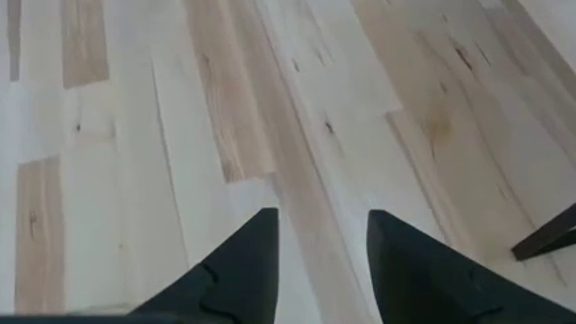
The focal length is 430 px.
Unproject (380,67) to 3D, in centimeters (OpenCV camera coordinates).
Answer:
(9.0, -9.2, 42.7)

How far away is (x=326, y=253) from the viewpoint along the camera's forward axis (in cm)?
34.1

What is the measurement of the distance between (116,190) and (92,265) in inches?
2.53

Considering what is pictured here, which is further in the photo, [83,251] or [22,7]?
[22,7]

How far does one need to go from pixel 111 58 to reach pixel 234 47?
125 millimetres

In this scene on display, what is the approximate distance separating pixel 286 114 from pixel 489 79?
0.198 metres

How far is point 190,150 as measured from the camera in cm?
38.6

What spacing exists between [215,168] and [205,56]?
0.128m

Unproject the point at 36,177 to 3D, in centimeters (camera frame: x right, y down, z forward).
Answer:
(-21.7, 1.3, 37.3)

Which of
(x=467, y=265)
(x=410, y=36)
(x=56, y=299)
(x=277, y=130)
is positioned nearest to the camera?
(x=467, y=265)

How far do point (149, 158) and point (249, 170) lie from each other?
0.090 meters

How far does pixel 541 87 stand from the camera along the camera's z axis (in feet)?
1.353

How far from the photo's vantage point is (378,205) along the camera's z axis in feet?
1.179

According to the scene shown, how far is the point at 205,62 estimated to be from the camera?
1.424 feet

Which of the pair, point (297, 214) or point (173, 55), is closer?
point (297, 214)

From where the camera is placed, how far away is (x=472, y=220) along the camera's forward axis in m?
0.353

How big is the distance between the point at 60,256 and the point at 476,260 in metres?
0.324

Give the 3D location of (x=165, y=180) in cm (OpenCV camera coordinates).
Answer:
(-10.5, 1.5, 37.2)

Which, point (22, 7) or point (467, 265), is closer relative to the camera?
point (467, 265)

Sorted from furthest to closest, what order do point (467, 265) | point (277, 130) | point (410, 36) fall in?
point (410, 36) → point (277, 130) → point (467, 265)

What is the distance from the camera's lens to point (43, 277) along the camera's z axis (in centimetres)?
33.3

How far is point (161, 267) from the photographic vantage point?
0.337m

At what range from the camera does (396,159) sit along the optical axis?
0.379 meters
